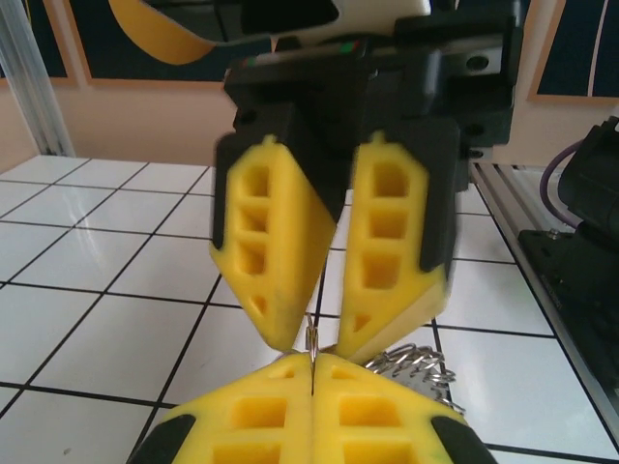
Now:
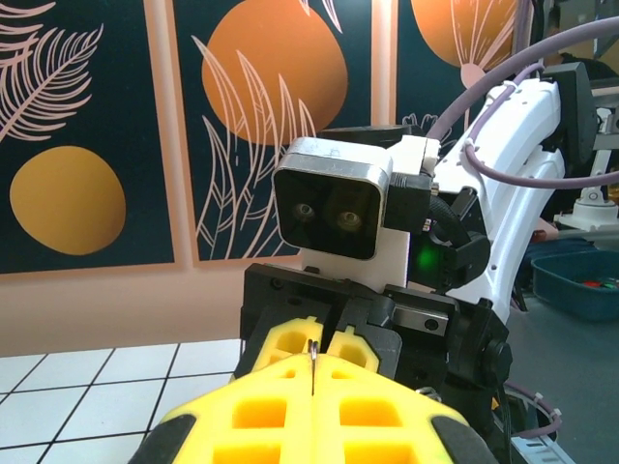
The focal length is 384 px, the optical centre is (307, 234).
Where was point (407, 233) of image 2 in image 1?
moved
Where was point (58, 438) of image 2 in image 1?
[157, 232]
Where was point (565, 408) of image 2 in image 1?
out of view
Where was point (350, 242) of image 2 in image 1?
moved
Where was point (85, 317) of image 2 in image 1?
[182, 134]
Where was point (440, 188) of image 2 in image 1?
out of view
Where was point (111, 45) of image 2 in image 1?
out of view
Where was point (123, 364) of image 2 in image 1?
hidden
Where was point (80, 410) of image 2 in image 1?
[177, 213]
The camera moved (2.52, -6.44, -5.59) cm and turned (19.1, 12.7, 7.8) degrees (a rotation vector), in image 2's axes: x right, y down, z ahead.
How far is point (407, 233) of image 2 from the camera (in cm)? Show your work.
In image 1: it moved, so can't triangulate
Estimated depth ≈ 15.3 cm
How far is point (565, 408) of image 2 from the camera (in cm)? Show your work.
In image 1: out of view, so can't triangulate
Estimated depth ≈ 44.7 cm
